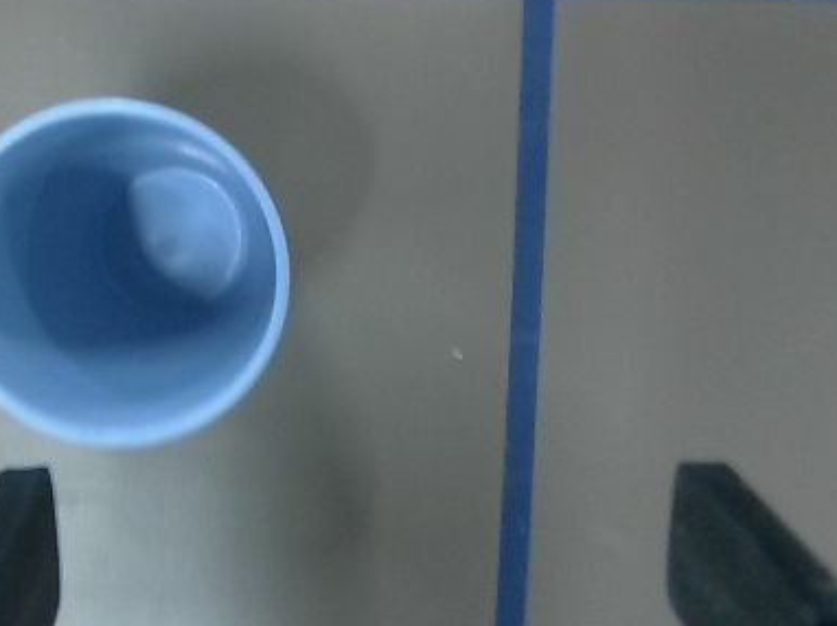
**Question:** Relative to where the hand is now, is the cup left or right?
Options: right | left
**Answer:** left

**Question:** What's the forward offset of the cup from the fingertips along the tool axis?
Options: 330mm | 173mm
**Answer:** 173mm

